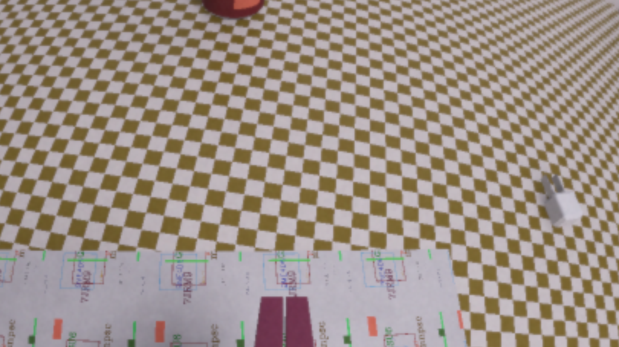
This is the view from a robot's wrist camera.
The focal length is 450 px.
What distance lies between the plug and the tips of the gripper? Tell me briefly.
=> The distance separating the plug from the fingertips is 0.252m.
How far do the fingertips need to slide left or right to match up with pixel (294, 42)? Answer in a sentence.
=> Relative to the jaws, the side-to-side position of pixel (294, 42) is 0.006m to the right.
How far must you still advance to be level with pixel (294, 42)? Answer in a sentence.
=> The fingertips would draw even with pixel (294, 42) after a forward move of 0.268m.
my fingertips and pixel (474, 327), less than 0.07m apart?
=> No
